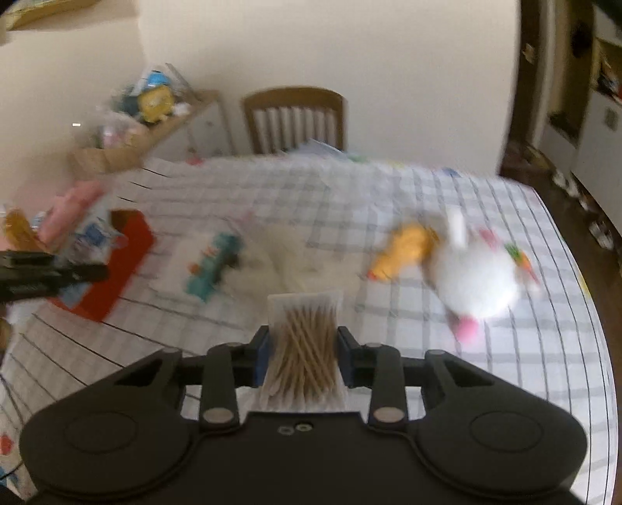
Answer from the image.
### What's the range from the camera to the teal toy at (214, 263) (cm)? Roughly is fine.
36 cm.

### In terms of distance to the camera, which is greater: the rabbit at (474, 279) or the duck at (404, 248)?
The duck.

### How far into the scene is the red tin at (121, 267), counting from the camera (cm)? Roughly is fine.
37 cm.

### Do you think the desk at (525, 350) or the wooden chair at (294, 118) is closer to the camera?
The desk.

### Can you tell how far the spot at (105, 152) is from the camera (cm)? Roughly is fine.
68 cm.

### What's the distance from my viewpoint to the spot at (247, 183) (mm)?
533 mm.

